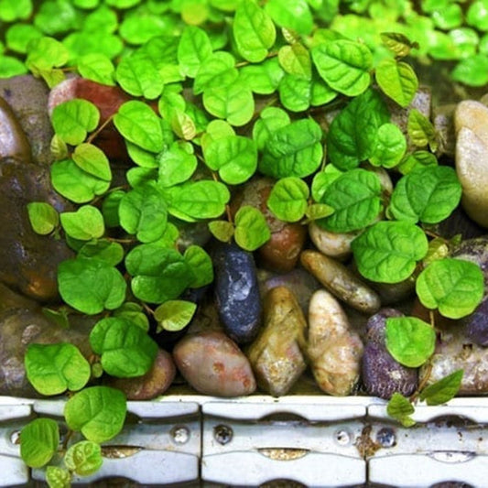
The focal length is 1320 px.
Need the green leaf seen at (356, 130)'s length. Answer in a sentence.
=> The longest side of the green leaf seen at (356, 130) is approximately 3.3 cm.
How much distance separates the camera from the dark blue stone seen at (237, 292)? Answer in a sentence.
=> From the viewpoint of this photo, the dark blue stone seen at (237, 292) is 51.1 cm away.
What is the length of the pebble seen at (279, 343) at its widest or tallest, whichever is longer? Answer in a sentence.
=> In the real world, the longest dimension of the pebble seen at (279, 343) is about 4.3 cm.
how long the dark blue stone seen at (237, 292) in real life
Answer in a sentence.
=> The estimate for the length of the dark blue stone seen at (237, 292) is 3.9 cm.
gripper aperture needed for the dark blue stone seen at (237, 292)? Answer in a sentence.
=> From the image, the width of the dark blue stone seen at (237, 292) is estimated at 1.7 cm.
